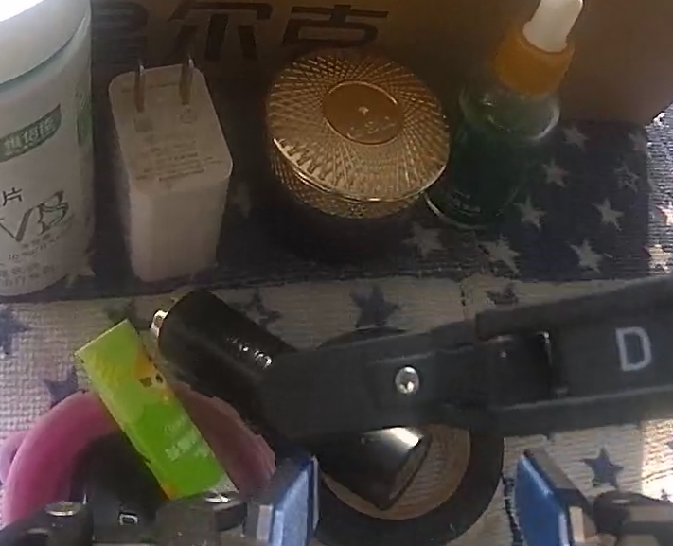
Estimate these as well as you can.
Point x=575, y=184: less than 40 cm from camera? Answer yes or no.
Yes
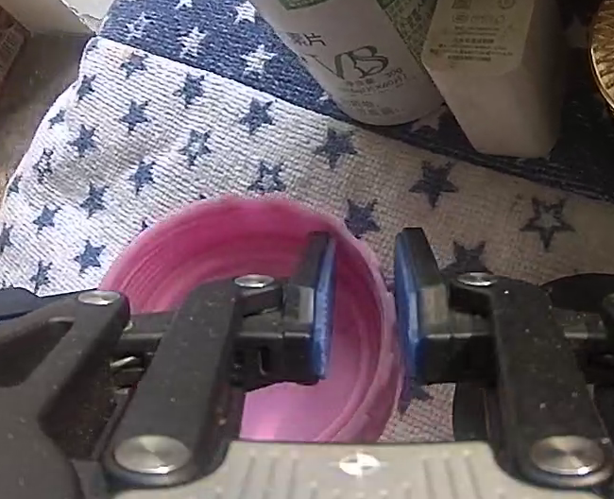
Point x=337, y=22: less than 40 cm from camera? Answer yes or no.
Yes
